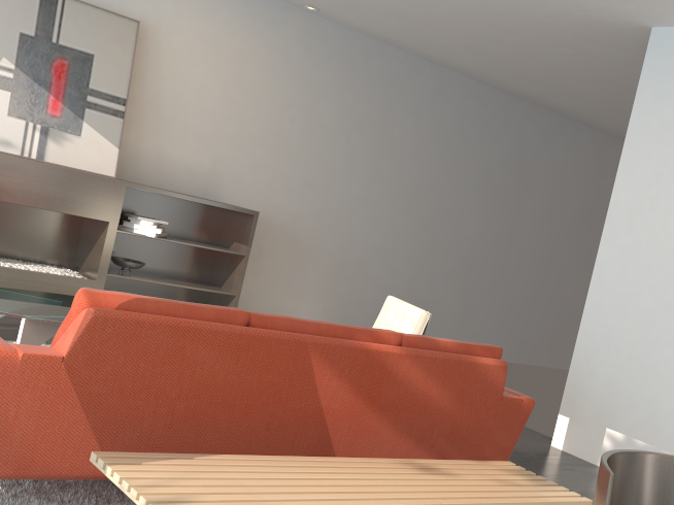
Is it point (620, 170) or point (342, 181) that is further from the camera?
point (342, 181)

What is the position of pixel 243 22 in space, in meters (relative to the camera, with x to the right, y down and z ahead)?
(-0.85, -2.12, 8.52)

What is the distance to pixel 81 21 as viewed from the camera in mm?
7530

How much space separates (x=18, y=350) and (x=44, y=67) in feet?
16.1

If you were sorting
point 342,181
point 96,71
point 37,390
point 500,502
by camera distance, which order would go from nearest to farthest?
point 37,390 → point 500,502 → point 96,71 → point 342,181

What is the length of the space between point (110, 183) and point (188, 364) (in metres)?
4.37

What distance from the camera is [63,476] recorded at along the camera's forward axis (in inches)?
125

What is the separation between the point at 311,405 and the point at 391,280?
644cm

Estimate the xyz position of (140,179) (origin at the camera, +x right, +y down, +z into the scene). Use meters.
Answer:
(-1.73, -0.64, 8.21)

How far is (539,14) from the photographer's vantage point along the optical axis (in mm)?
6945

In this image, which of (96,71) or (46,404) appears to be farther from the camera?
(96,71)

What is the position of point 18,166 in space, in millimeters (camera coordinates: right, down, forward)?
(-2346, -635, 6926)

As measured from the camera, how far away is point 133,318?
3098 millimetres

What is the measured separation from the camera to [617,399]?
6235 mm

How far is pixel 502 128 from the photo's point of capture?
10.6m

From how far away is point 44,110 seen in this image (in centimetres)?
735

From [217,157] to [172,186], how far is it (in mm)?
518

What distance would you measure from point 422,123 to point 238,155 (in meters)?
2.26

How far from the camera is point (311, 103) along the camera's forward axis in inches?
358

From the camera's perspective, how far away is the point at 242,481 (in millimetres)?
3018

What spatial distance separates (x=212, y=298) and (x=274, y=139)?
1.66 m

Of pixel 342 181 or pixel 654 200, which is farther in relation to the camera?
pixel 342 181

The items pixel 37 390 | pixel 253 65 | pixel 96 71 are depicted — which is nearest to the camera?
pixel 37 390
